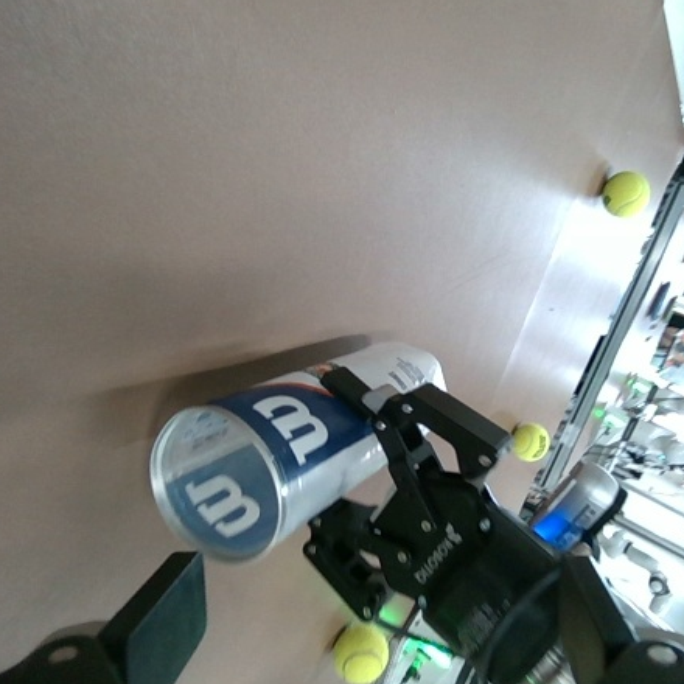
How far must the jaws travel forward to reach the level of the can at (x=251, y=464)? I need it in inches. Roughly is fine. around 4 inches
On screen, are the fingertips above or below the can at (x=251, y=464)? below
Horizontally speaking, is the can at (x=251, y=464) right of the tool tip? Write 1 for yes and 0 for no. 0
